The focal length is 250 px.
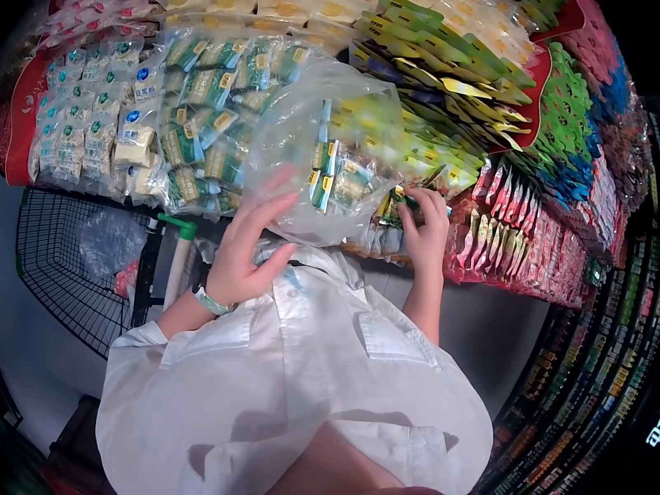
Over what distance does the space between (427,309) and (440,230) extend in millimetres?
134

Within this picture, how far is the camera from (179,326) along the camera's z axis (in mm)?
280

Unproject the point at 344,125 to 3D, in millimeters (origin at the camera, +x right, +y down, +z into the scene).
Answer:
(22, -179, 340)

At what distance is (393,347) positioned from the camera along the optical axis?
0.797ft

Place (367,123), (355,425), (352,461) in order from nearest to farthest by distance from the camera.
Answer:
(352,461)
(355,425)
(367,123)

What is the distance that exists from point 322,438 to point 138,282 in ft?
2.98

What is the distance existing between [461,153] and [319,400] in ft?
1.40

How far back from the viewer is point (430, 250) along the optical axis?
37.0cm

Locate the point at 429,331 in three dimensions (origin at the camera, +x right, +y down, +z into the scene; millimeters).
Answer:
(173, 143, 399)

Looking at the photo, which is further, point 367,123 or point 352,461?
point 367,123

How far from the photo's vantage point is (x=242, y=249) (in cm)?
22.4

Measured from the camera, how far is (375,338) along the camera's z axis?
243 mm

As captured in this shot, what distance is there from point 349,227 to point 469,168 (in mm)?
274

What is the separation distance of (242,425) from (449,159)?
455mm

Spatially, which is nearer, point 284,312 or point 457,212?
point 284,312

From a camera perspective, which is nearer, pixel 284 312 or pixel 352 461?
pixel 352 461

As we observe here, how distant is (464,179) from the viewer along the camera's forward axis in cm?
41.1

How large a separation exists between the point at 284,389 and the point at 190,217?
0.38 meters

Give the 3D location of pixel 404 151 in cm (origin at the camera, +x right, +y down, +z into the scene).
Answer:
(11.6, -14.9, 36.0)

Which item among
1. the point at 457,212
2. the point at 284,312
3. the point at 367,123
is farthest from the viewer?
the point at 457,212

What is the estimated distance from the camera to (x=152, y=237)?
805mm

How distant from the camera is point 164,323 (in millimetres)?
286

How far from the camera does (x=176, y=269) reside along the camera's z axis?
414 millimetres
